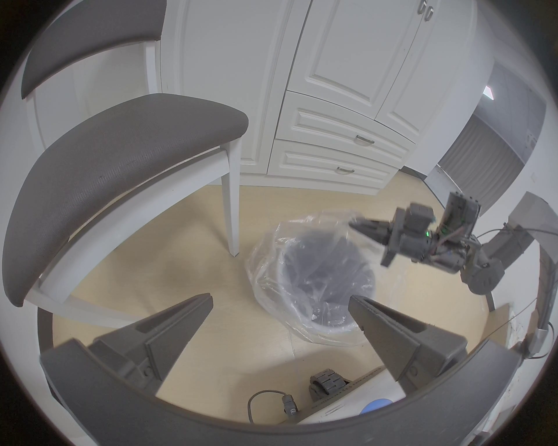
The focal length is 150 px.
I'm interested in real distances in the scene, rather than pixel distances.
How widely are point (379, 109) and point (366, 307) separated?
2.434 feet

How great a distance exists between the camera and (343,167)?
703 millimetres

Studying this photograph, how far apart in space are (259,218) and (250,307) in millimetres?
345

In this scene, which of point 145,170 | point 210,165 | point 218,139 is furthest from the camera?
point 210,165

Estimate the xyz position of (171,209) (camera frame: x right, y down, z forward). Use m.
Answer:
(-0.455, -0.060, 0.557)

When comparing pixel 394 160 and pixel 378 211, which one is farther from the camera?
pixel 378 211

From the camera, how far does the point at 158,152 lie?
104 millimetres

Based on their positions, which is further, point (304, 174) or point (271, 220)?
point (304, 174)

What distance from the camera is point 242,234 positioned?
56.7 centimetres

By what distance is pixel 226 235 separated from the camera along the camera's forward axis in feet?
1.799

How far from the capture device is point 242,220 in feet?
1.983

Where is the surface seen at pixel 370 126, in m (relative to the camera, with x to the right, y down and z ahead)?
(0.393, -0.418, 0.514)

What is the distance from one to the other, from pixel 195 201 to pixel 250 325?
0.532 meters

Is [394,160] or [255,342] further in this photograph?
[394,160]

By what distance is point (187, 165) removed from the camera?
0.544ft

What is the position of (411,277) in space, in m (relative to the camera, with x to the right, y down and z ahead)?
(0.712, 0.288, 0.615)

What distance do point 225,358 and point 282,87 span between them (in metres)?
0.831

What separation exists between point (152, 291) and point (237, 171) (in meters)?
0.463

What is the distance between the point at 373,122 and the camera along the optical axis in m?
0.501

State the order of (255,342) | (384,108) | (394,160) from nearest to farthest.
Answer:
1. (255,342)
2. (384,108)
3. (394,160)

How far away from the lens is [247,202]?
666 millimetres

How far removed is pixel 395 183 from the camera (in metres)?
1.239

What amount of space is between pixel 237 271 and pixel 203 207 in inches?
12.46
